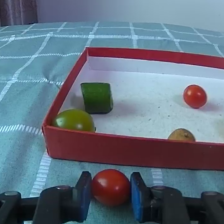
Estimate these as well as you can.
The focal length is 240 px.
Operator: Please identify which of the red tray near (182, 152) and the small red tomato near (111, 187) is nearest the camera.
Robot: That would be the small red tomato.
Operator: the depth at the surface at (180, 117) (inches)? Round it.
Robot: Estimated at 10 inches.
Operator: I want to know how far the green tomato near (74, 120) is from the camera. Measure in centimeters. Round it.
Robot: Estimated at 18 centimeters.
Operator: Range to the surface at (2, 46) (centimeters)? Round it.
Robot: 44 centimeters or so.
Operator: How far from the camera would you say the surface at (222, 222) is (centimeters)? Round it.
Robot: I'd estimate 7 centimeters.
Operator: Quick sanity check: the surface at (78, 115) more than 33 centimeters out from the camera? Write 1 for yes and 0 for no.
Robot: 0
